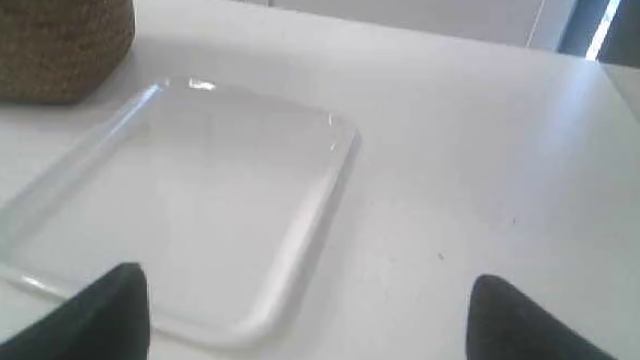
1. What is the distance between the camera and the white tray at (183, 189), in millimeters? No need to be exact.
394 millimetres
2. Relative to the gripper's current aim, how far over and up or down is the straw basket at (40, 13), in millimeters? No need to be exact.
left: 201 millimetres, then up: 35 millimetres
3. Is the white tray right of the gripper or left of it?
left
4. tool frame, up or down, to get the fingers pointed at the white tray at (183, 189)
down
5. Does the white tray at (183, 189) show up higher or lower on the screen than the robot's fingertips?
higher
